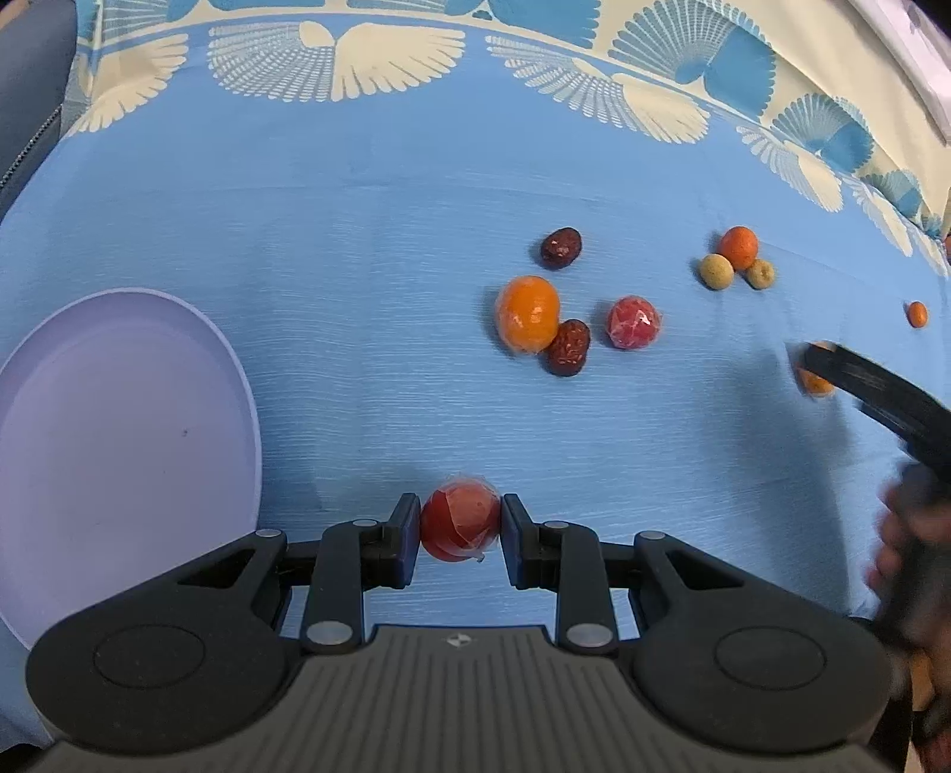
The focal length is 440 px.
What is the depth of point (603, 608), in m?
0.07
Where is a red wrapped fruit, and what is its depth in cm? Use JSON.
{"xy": [459, 522], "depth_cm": 13.7}
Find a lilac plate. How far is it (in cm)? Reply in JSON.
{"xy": [119, 451], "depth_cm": 17.1}
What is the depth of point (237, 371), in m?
0.18
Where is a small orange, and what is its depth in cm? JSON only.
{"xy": [739, 245], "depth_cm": 28.7}
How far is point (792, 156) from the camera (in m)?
0.43
